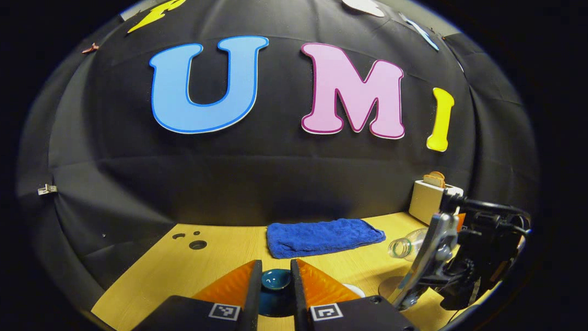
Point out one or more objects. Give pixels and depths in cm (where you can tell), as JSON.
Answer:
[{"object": "dark lid", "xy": [275, 280], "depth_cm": 10.6}, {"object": "toaster", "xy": [428, 199]}, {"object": "blue towel", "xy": [324, 237], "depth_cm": 46.4}]

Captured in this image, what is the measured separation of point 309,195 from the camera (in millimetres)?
517

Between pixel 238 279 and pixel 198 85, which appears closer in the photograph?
pixel 238 279

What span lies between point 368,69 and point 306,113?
264 mm

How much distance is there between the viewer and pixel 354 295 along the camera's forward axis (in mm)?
71

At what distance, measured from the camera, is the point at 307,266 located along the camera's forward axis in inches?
4.68

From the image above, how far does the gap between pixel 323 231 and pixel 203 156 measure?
0.422 meters

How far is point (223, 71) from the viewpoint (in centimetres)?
35.1

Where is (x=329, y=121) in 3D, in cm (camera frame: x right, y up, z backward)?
(9.4, 13.0, -44.4)

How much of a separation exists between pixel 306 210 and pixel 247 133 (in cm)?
31.6

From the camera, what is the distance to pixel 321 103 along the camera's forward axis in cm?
42.7

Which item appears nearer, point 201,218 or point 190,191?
point 190,191

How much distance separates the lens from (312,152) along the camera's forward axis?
0.467 meters

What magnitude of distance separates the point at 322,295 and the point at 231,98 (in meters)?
0.428

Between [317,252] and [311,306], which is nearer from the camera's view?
[311,306]

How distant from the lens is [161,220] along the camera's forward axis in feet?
1.512

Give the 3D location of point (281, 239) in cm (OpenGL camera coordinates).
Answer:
(-2.9, -21.6, -42.3)

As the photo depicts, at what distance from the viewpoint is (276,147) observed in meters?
0.444
